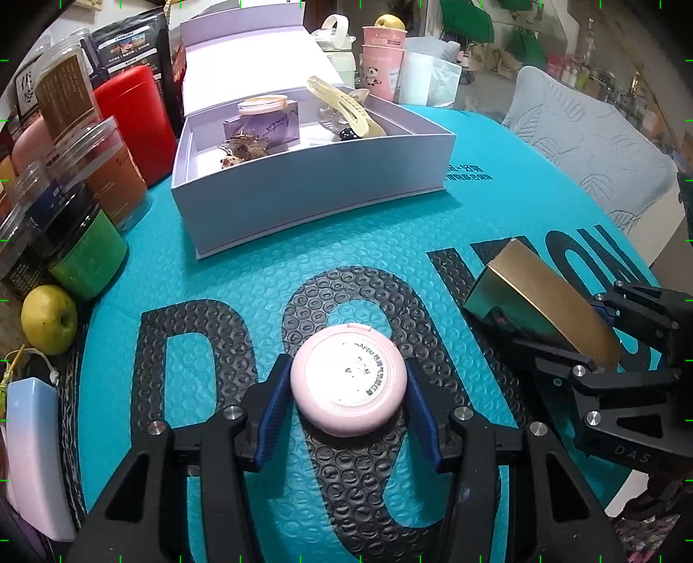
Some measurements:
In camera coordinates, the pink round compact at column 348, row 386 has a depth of 10.0 centimetres.
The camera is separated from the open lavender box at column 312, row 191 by 17.1 centimetres.
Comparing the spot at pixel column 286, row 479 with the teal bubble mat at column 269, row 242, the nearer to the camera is the spot at pixel column 286, row 479.
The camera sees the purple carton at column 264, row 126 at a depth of 23.7 centimetres.
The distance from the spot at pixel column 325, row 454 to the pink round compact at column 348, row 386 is 3.6 centimetres.
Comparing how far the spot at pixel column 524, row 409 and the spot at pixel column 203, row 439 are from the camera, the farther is the spot at pixel column 524, row 409.
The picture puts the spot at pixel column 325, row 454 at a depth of 10.0 centimetres.
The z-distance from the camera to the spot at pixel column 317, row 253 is 17.1 centimetres.
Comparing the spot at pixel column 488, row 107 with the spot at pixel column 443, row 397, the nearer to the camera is the spot at pixel column 443, row 397.
